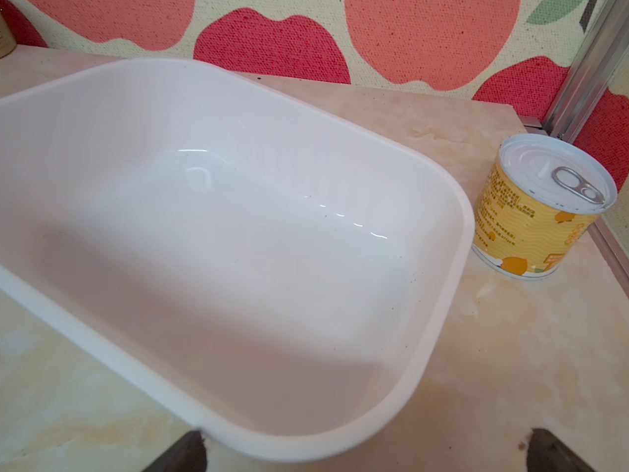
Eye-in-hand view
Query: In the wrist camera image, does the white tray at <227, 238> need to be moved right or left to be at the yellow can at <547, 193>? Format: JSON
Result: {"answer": "right"}
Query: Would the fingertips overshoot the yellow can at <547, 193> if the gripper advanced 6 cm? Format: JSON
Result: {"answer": false}
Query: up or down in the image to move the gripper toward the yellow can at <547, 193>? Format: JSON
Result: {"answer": "up"}
